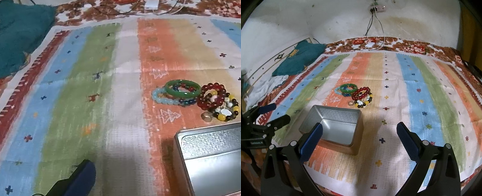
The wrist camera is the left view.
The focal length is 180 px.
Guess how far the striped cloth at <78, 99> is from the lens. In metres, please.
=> Roughly 0.38 m.
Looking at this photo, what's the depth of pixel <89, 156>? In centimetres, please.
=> Pixel <89, 156> sits about 27 cm away.
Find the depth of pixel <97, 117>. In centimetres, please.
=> Roughly 33 cm.
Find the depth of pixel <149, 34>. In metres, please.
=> Estimated at 0.60 m.
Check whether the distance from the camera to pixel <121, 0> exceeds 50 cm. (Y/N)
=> Y.
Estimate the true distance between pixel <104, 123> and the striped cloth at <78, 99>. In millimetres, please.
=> Roughly 98 mm.
